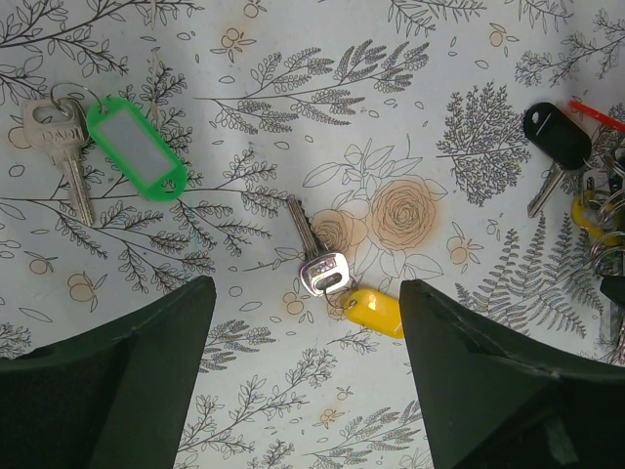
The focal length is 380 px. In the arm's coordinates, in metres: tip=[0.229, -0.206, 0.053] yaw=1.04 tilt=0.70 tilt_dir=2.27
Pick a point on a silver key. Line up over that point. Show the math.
Silver key: at (314, 256)
Where the gripper would land: (283, 258)
Offset right in the image ≈ 0.017 m
Offset up in the image ≈ -0.001 m
Image right, in the arm's axes = (cos(yaw), sin(yaw)) = (cos(1.04), sin(1.04)) = (0.506, 0.862)
Image up, in the arm's axes = (-sin(yaw), cos(yaw)) = (-0.862, 0.506)
Move = offset right * image right + offset up * image up = 0.017 * (0.506, 0.862) + (-0.001) * (-0.862, 0.506) = (0.009, 0.014) m
Goal = tip + move = (0.229, -0.206) + (0.009, 0.014) = (0.238, -0.192) m
Length of the move = sqrt(0.009^2 + 0.014^2) = 0.017 m
Lined up already (within 0.02 m)? 0.017 < 0.02, so yes
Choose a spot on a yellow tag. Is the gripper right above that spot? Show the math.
Yellow tag: at (373, 311)
Where the gripper would land: (283, 258)
Offset right in the image ≈ 0.047 m
Offset up in the image ≈ -0.031 m
Image right, in the arm's axes = (cos(yaw), sin(yaw)) = (cos(1.04), sin(1.04)) = (0.506, 0.862)
Image up, in the arm's axes = (-sin(yaw), cos(yaw)) = (-0.862, 0.506)
Move = offset right * image right + offset up * image up = 0.047 * (0.506, 0.862) + (-0.031) * (-0.862, 0.506) = (0.051, 0.025) m
Goal = tip + move = (0.229, -0.206) + (0.051, 0.025) = (0.280, -0.181) m
Length of the move = sqrt(0.051^2 + 0.025^2) = 0.057 m
Lined up (within 0.02 m)? 0.057 >= 0.02, so no
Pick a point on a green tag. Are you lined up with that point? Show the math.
Green tag: at (138, 149)
Where the gripper would land: (283, 258)
Offset right in the image ≈ -0.062 m
Offset up in the image ≈ 0.053 m
Image right, in the arm's axes = (cos(yaw), sin(yaw)) = (cos(1.04), sin(1.04)) = (0.506, 0.862)
Image up, in the arm's axes = (-sin(yaw), cos(yaw)) = (-0.862, 0.506)
Move = offset right * image right + offset up * image up = -0.062 * (0.506, 0.862) + 0.053 * (-0.862, 0.506) = (-0.077, -0.027) m
Goal = tip + move = (0.229, -0.206) + (-0.077, -0.027) = (0.152, -0.233) m
Length of the move = sqrt((-0.077)^2 + (-0.027)^2) = 0.082 m
Lined up (within 0.02 m)? 0.082 >= 0.02, so no
